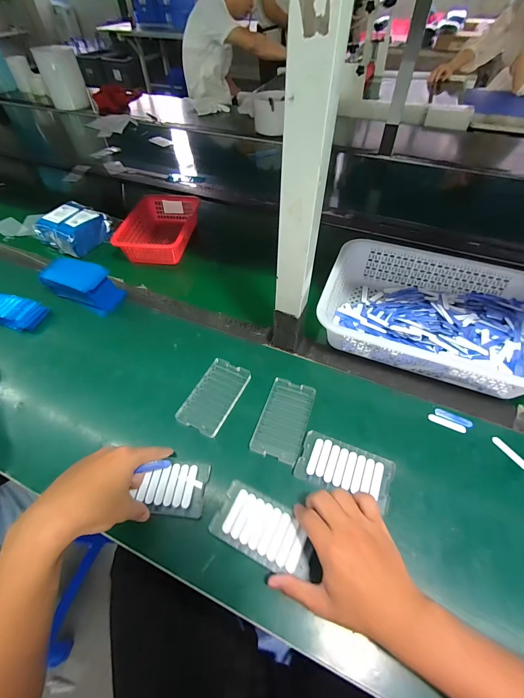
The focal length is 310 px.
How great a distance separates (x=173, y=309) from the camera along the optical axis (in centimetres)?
60.9

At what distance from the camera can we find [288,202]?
339 mm

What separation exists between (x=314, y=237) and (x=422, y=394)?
1.000 feet

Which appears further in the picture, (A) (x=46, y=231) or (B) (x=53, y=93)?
(B) (x=53, y=93)

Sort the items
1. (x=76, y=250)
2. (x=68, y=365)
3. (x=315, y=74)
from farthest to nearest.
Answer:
(x=76, y=250), (x=68, y=365), (x=315, y=74)

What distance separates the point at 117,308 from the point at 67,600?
0.823 meters

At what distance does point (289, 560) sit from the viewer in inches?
13.74

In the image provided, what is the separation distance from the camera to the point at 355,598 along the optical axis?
0.945 feet

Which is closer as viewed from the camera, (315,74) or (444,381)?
(315,74)

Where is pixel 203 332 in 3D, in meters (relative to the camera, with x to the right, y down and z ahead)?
(-0.108, -0.031, 0.570)

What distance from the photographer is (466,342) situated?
50.5 cm

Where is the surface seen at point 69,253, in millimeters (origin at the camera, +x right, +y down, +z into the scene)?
(-456, -227, 723)

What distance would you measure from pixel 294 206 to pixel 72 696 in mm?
1271

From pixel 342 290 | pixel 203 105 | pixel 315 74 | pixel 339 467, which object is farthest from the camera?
pixel 203 105

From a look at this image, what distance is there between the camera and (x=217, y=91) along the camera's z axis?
1.810 meters

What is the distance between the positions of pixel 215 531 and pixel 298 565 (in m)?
0.103

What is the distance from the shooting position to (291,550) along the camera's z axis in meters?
0.355

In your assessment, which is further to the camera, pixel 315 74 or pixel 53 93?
pixel 53 93

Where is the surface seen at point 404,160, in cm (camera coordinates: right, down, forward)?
(48.8, -64.4, 104.5)

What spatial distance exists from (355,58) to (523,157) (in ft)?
2.757

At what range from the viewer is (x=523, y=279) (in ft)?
1.771

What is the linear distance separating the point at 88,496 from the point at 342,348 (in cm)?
41.2

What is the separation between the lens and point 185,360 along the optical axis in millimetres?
537
